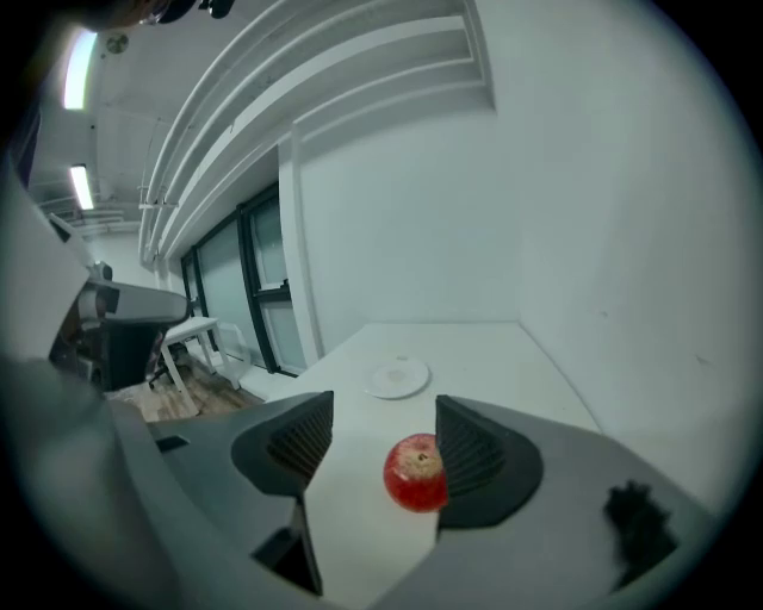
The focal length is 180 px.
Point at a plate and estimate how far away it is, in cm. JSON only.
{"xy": [401, 378], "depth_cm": 37.2}
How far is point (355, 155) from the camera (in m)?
0.646
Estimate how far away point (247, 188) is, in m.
1.091
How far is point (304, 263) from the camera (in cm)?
85.8
